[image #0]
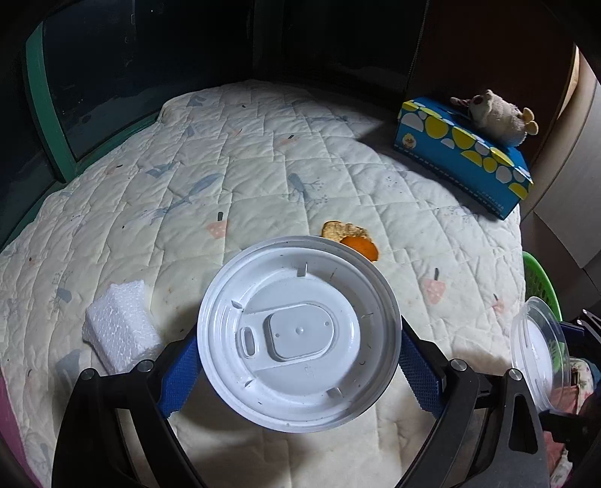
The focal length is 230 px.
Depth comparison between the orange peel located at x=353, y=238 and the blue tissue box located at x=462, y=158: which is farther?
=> the blue tissue box
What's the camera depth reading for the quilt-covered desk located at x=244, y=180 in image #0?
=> 10.1 inches
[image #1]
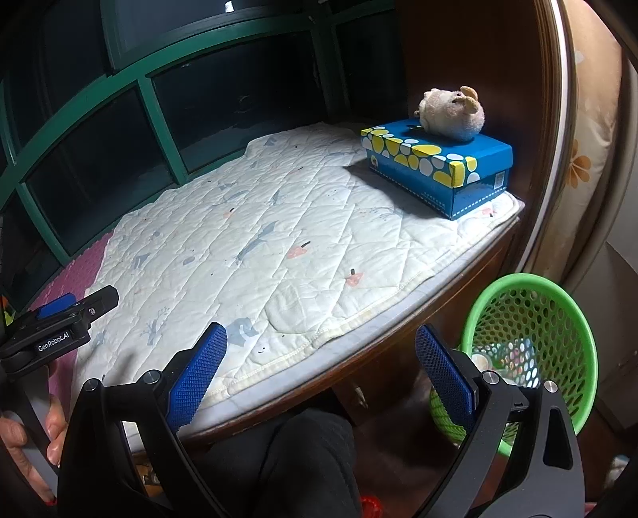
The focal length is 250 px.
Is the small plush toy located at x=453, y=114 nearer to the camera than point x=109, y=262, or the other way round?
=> the small plush toy located at x=453, y=114
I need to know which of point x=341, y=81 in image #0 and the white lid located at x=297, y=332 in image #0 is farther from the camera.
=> point x=341, y=81 in image #0
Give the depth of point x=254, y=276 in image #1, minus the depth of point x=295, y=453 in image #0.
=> 7.9 inches
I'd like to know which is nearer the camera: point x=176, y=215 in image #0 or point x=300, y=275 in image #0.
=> point x=300, y=275 in image #0
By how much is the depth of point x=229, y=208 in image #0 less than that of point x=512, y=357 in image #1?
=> 5.1 inches
